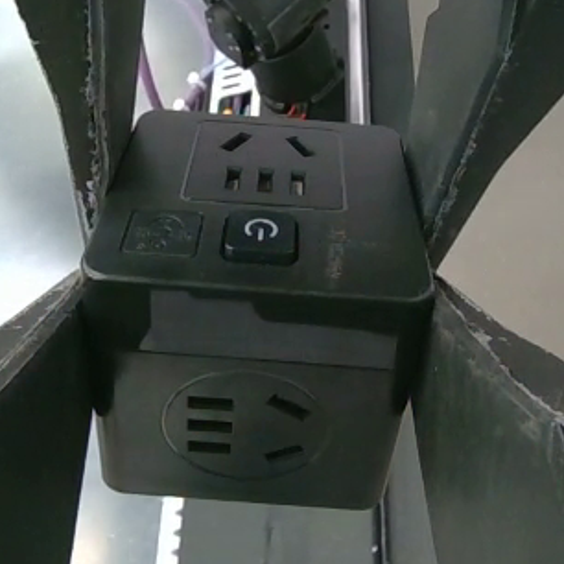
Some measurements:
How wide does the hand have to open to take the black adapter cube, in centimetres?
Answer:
5.7 cm
